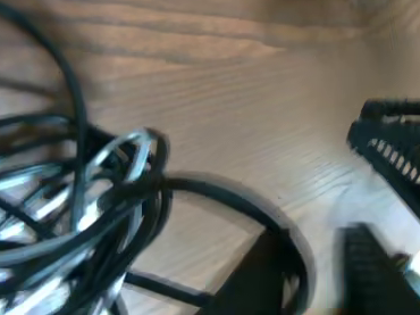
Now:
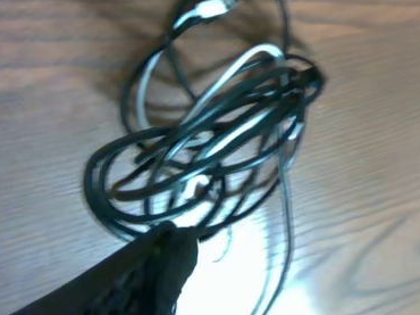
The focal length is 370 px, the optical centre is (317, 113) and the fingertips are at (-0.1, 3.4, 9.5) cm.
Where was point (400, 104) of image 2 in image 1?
[219, 152]
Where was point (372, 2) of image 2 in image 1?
[193, 32]
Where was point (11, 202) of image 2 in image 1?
out of view
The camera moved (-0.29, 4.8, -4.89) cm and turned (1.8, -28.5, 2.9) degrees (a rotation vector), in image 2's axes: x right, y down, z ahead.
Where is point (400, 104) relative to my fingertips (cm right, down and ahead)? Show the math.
In image 1: (219, 152)
Lens distortion: small
With the camera's turn undone = (219, 152) rotated by (-1.8, 28.5, -2.9) degrees = (409, 164)
Shift in y = 164 - 104 = 60 px
Pixels from centre = 164 - 113 = 51 px
Depth = (focal length · move down - pixels from centre · move ahead) / shift = (370 · 4.8 - 51 · (-4.89)) / 60 = (1776 - (-249.39)) / 60 = 2025.39 / 60 = 33.8 cm
Right of the camera = (x - centre x) · depth / focal length = (400 - 317) · 33.8 / 370 = 7.6 cm
Down from the camera = (y - centre y) · depth / focal length = (104 - 113) · 33.8 / 370 = -0.8 cm
From the fingertips = (right, down, depth) - fingertips = (7.6, -0.8, 33.8) - (-0.1, 3.4, 9.5) = (7.7, -4.2, 24.3) cm
Would closing now pinch that exact spot? no
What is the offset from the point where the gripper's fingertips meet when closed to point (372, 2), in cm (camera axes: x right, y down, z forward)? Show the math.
In image 1: (193, 32)
Lens distortion: small
With the camera's turn undone = (193, 32) rotated by (-1.8, 28.5, -2.9) degrees = (379, 49)
Shift in y = 49 - 2 = 47 px
Pixels from centre = 49 - 113 = -64 px
Depth = (focal length · move down - pixels from centre · move ahead) / shift = (370 · 4.8 - (-64) · (-4.89)) / 47 = (1776 - 312.96) / 47 = 1463.04 / 47 = 31.1 cm
Right of the camera = (x - centre x) · depth / focal length = (372 - 317) · 31.1 / 370 = 4.6 cm
Down from the camera = (y - centre y) · depth / focal length = (2 - 113) · 31.1 / 370 = -9.3 cm
From the fingertips = (right, down, depth) - fingertips = (4.6, -9.3, 31.1) - (-0.1, 3.4, 9.5) = (4.7, -12.7, 21.6) cm
Would closing now pinch that exact spot? no
